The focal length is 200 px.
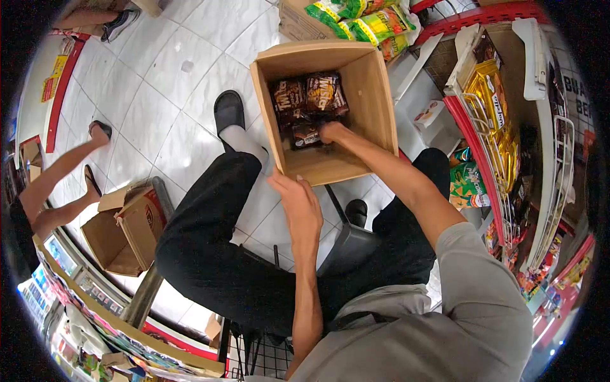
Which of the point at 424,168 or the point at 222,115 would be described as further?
the point at 222,115

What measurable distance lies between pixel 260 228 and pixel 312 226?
61.9cm

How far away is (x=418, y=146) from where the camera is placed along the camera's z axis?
674mm

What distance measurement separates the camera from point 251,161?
0.65 metres

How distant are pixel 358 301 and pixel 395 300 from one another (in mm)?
98

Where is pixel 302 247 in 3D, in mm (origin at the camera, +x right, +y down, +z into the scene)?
(-2, 108, 357)

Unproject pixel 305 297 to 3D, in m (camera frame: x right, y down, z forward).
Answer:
(0.005, 0.214, 0.347)

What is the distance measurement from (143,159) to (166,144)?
0.16 meters

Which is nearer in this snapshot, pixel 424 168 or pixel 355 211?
pixel 424 168

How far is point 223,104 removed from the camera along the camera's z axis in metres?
0.67

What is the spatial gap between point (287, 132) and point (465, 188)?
0.81 metres

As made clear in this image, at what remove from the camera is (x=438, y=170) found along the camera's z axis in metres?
0.51

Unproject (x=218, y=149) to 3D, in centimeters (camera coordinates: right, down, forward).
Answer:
(-35.0, -16.7, 74.0)

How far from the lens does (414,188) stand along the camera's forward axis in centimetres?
31.4

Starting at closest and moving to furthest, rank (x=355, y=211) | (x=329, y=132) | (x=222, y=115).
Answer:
1. (x=329, y=132)
2. (x=222, y=115)
3. (x=355, y=211)

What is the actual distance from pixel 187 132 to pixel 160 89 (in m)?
0.27

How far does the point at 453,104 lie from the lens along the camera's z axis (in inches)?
10.46

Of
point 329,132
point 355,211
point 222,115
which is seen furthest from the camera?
point 355,211

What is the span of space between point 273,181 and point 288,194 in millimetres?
42

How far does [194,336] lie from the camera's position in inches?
48.82

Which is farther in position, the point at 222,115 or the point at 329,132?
the point at 222,115

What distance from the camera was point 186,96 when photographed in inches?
25.56

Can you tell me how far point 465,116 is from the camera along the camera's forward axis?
267 millimetres
